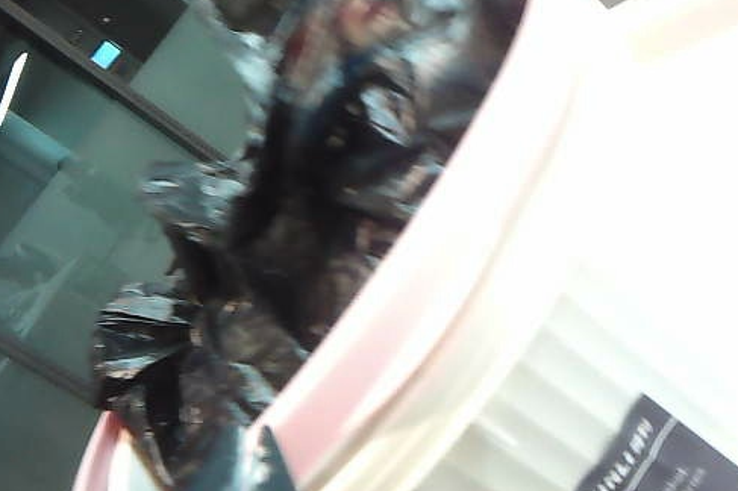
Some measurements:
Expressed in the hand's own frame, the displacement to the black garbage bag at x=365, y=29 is 2.2 cm to the right, 1.6 cm up and 10.9 cm forward.
